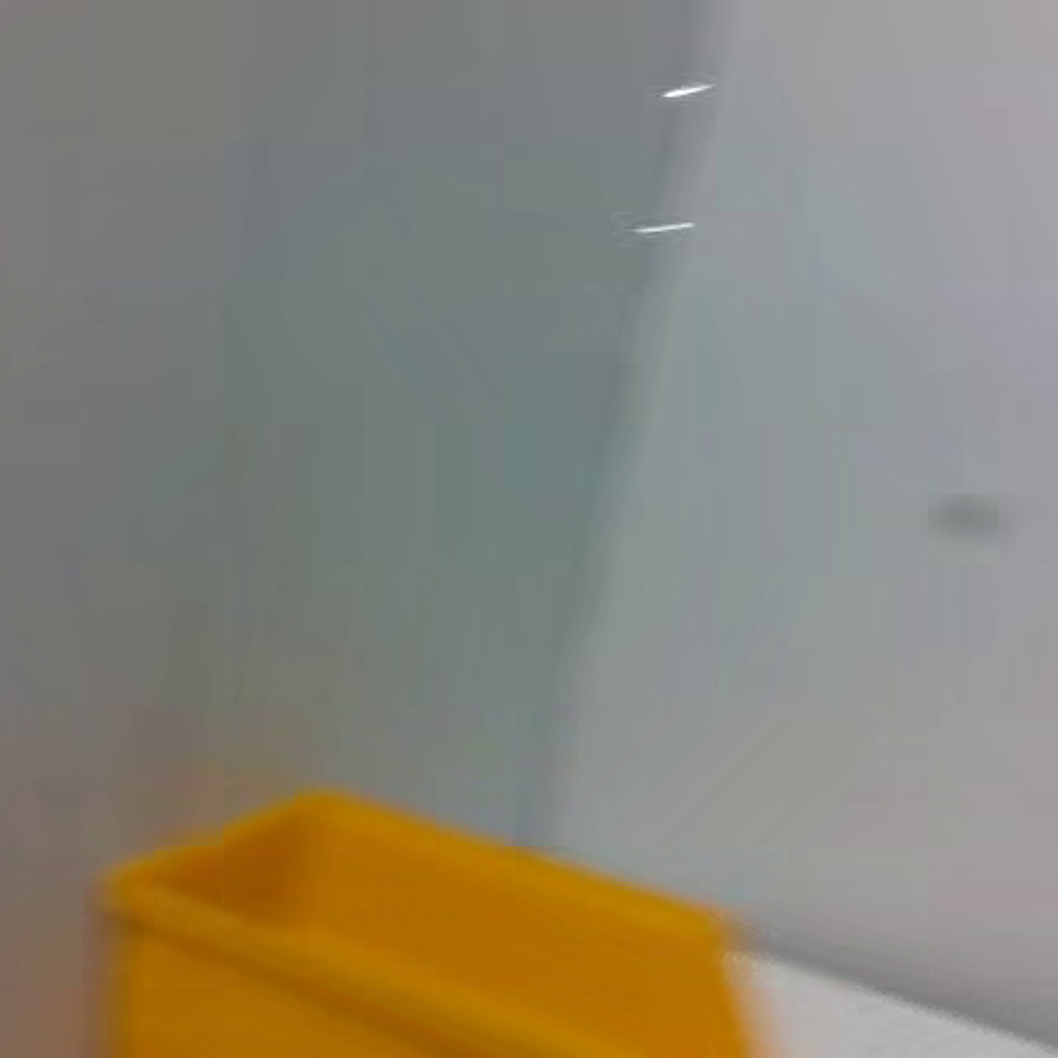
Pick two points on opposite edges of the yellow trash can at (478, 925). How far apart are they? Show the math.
Real span ≈ 22.4 cm
Endpoints: (109, 925), (724, 925)
Apparent span = 724 - 109 = 615 px
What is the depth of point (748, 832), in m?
0.80
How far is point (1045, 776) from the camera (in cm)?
72.8
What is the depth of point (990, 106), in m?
0.71
